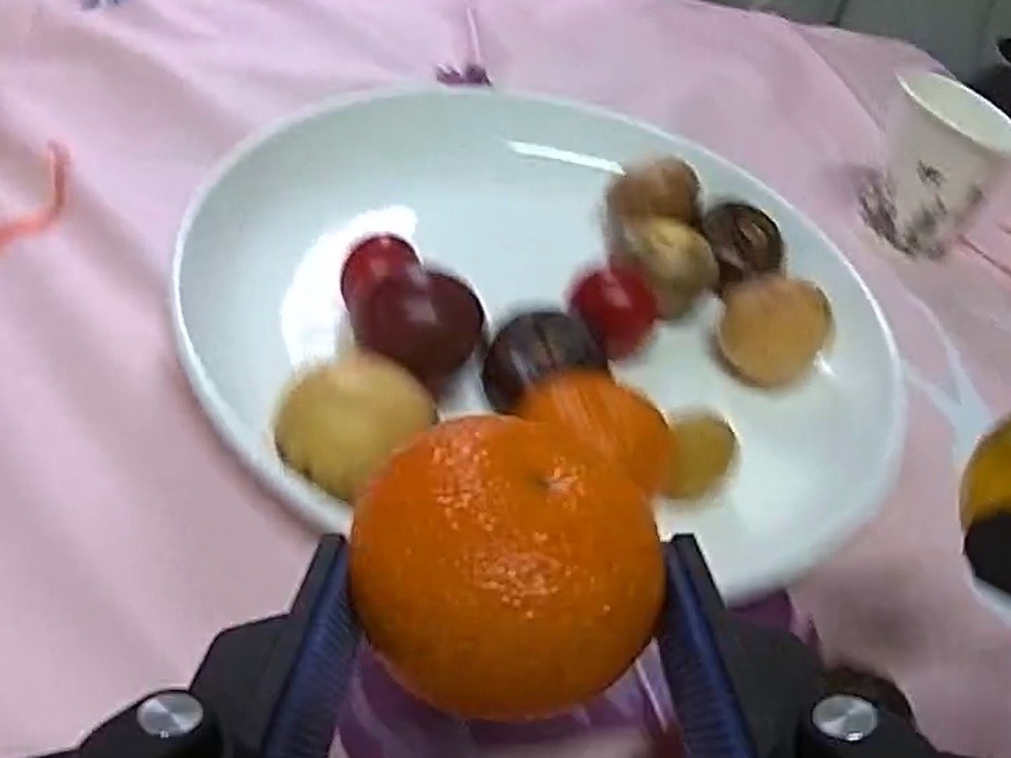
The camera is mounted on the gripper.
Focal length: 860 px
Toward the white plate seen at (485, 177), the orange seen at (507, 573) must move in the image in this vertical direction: up.
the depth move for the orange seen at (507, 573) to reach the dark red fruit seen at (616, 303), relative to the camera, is farther
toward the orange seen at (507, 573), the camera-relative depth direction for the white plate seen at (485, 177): closer
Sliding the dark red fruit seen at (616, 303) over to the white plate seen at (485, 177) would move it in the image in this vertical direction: up.
